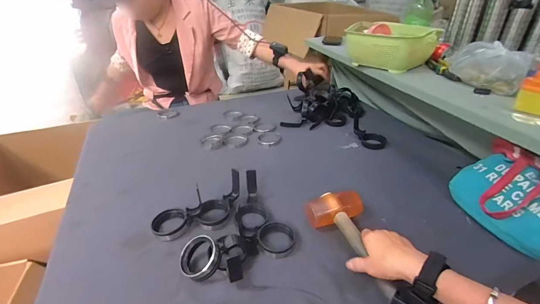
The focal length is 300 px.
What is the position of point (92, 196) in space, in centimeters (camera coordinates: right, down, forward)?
(-40.6, 10.2, 68.0)

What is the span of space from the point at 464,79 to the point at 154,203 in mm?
811

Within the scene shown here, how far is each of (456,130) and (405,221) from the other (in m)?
0.269

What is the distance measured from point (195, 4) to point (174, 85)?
33.4cm

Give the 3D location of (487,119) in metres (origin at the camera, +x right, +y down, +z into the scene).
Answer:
(0.443, -0.066, 0.596)

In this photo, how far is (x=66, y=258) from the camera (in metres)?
0.536

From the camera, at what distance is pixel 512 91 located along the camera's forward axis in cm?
62.6

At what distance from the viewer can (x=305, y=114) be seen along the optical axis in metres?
0.954

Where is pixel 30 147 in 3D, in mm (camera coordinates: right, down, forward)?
(-1043, -20, 1297)

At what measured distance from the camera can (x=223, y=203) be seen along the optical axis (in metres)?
0.635

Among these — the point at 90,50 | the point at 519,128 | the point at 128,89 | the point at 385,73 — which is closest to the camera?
the point at 519,128

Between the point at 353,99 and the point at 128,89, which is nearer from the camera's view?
the point at 353,99

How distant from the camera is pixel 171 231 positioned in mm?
603

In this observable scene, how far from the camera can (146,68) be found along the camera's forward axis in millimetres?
1242

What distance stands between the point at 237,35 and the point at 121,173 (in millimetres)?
690

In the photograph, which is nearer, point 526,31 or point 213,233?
point 213,233

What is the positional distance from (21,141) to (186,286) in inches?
48.56

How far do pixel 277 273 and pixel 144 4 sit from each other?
1054mm

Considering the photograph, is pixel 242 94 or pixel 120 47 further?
pixel 242 94

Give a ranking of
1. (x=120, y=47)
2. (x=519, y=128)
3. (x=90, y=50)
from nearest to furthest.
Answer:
(x=519, y=128) → (x=120, y=47) → (x=90, y=50)

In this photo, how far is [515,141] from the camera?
0.551 m

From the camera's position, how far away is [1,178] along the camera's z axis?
3.995 feet

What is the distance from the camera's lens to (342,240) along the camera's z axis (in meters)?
0.553
